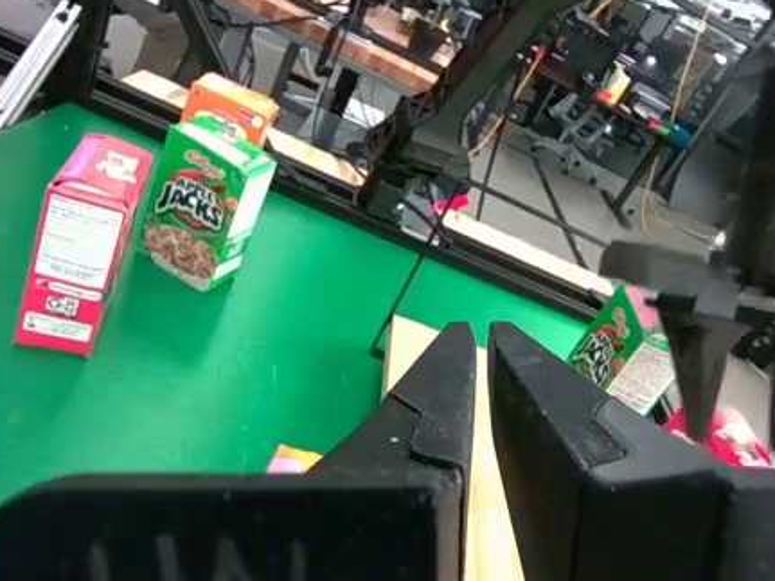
Operator: longest dimension the red box near (92, 195)
Measure in cm. A rough figure will do.
Robot: About 14 centimetres.
Operator: Need depth of the green cereal box near (216, 169) from the camera. Measure in cm. A rough figure will do.
Robot: About 44 centimetres.
Operator: I'd like the distance from the camera to the red box near (92, 195). Measure in cm. A rough figure will do.
Robot: About 32 centimetres.
